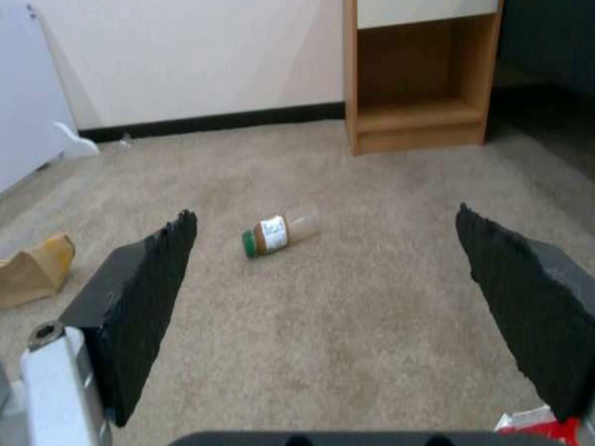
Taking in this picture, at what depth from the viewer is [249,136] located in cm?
120.9

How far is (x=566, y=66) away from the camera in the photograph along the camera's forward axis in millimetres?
666

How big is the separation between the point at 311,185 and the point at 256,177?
177 mm

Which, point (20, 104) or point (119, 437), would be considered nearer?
point (119, 437)

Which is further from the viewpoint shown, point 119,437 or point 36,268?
point 36,268

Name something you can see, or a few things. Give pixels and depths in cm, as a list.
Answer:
- bottle (279,232): 65.1 cm

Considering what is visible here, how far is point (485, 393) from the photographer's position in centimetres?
40.8

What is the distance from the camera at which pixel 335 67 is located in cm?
118.9

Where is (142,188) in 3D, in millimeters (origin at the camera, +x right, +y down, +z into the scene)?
(-466, -78, 974)

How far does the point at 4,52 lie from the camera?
41.43 inches

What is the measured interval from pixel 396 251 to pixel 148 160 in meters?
0.908

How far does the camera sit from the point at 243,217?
796 millimetres

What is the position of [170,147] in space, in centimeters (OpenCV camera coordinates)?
(-47.9, -21.6, 121.7)

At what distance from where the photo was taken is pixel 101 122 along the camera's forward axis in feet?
4.362

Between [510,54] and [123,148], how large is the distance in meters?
1.318

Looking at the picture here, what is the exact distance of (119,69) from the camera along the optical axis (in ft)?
4.069

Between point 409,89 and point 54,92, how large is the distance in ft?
4.414

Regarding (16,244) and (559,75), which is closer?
(559,75)
